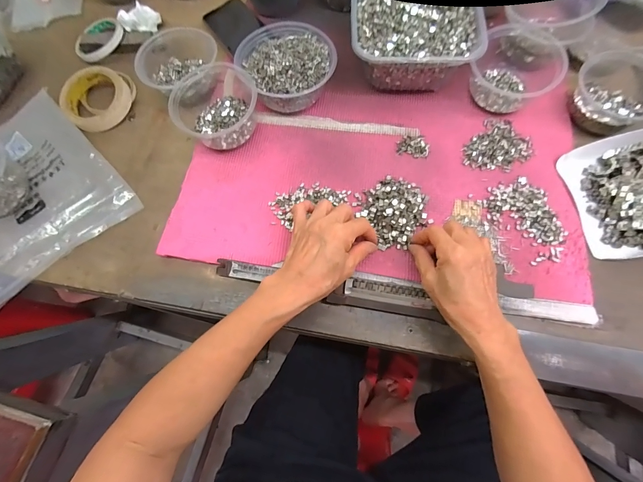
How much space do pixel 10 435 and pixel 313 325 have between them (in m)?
0.385

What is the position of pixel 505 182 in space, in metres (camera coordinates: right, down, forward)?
(0.243, -0.078, 0.417)

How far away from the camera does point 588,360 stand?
1.134ft

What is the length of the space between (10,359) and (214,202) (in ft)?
1.850

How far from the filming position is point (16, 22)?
557 mm

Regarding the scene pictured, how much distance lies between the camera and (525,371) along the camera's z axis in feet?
0.949

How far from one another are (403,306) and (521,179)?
9.27 inches

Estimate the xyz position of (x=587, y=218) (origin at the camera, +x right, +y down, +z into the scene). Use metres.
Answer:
(0.341, -0.029, 0.405)

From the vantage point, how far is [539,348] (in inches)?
13.99

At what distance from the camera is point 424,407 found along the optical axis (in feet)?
2.226

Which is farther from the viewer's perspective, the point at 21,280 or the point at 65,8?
the point at 65,8

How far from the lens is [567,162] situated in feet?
1.381

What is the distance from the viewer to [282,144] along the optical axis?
1.477ft

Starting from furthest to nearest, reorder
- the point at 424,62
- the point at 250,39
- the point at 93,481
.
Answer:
the point at 250,39, the point at 424,62, the point at 93,481

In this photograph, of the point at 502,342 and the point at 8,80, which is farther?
the point at 8,80

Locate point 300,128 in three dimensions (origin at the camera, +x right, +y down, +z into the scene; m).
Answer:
(-0.031, -0.162, 0.457)

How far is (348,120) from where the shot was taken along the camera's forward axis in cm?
46.5

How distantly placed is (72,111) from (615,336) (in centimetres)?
77.9

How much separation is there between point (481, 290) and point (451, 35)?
1.159 ft

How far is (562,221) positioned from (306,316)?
34.2 centimetres

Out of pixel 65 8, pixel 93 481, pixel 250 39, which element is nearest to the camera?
pixel 93 481

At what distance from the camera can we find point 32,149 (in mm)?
468

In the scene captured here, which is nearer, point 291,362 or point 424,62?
point 424,62
